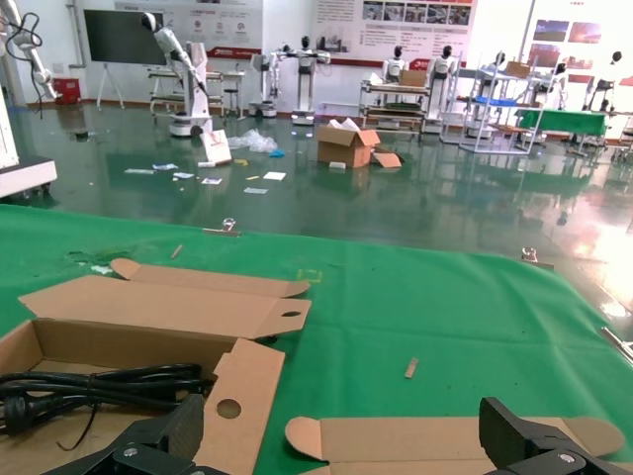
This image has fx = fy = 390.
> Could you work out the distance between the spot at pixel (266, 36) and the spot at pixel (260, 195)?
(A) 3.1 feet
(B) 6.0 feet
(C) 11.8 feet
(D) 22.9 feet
(C) 11.8 feet
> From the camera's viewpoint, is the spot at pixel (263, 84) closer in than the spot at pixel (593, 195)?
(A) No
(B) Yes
(A) No
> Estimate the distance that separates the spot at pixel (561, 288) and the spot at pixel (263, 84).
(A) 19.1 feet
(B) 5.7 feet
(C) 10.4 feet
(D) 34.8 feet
(A) 19.1 feet
